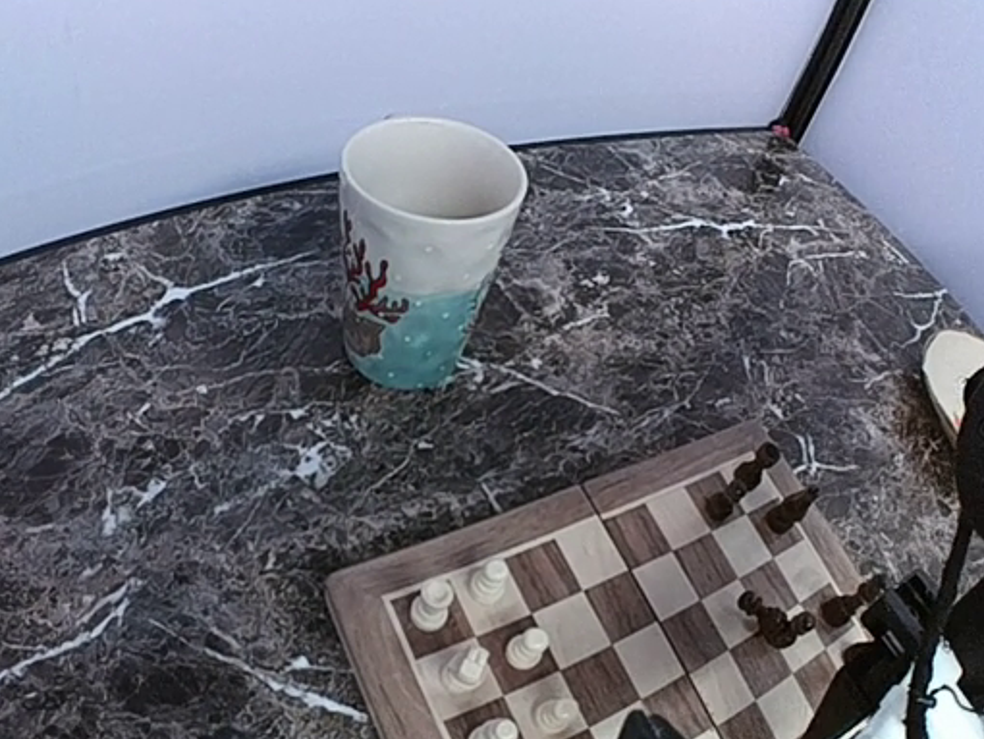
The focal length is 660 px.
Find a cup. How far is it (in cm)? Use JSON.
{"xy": [433, 190], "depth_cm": 35.8}
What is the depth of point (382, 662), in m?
0.280
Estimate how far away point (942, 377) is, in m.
0.468
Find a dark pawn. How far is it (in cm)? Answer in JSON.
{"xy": [793, 508], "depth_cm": 32.8}
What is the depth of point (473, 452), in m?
0.381
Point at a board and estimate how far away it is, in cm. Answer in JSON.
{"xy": [626, 575], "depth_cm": 31.8}
